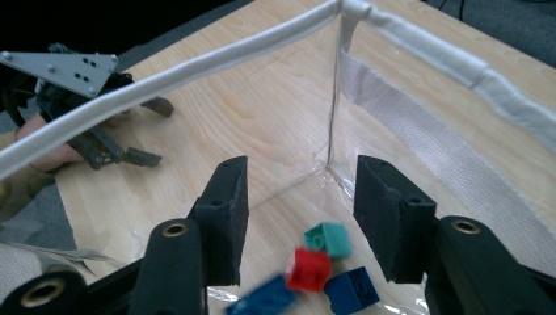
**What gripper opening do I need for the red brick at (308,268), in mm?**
34

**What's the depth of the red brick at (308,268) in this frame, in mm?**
235

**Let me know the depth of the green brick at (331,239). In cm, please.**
26.5

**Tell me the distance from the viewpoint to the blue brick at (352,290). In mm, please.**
237

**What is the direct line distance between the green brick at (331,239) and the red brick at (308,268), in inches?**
1.6

